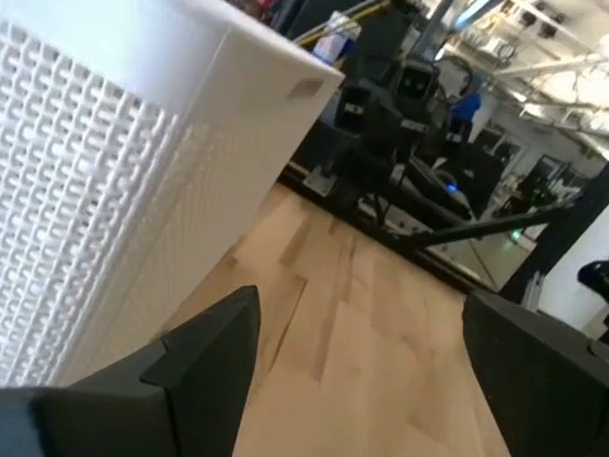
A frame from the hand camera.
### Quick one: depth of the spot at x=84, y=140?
Somewhere near 0.113 meters.

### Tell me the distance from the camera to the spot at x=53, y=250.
Somewhere near 0.133 meters.

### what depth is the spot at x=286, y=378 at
Somewhere near 0.271 meters.

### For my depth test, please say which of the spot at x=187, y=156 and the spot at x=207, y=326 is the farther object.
My answer is the spot at x=187, y=156.

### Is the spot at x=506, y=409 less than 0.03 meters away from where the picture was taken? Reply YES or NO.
NO

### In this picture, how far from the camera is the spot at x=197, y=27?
I'd estimate 0.101 meters.

